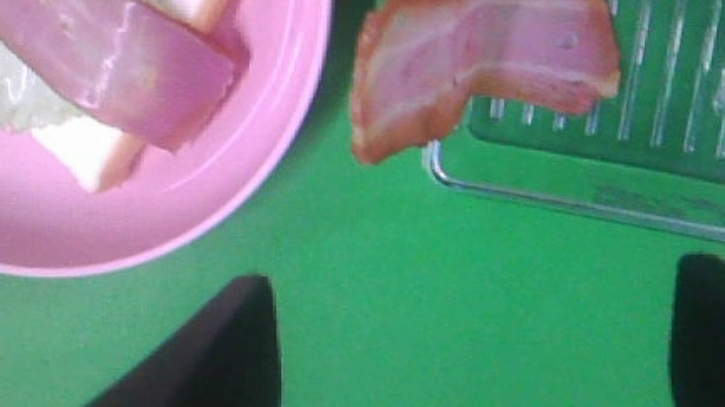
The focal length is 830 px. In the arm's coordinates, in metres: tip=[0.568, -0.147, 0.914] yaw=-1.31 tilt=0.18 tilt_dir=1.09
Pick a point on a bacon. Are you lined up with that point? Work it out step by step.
Bacon: pixel (111, 54)
Going straight down, the gripper lands at: (514, 81)
Offset right in the image ≈ -0.129 m
Offset up in the image ≈ 0.010 m
Image right, in the arm's axes = (cos(yaw), sin(yaw)) = (cos(-1.31), sin(-1.31)) = (0.258, -0.966)
Image up, in the arm's axes = (-sin(yaw), cos(yaw)) = (0.966, 0.258)
Move = offset right × image right + offset up × image up = -0.129 × (0.258, -0.966) + 0.010 × (0.966, 0.258) = (-0.024, 0.127) m
Target = tip + move = (0.568, -0.147) + (-0.024, 0.127) = (0.544, -0.020) m
Length of the move = √((-0.024)² + 0.127²) = 0.129 m
Lined up (within 0.02 m)? 0.129 ≥ 0.02, so no
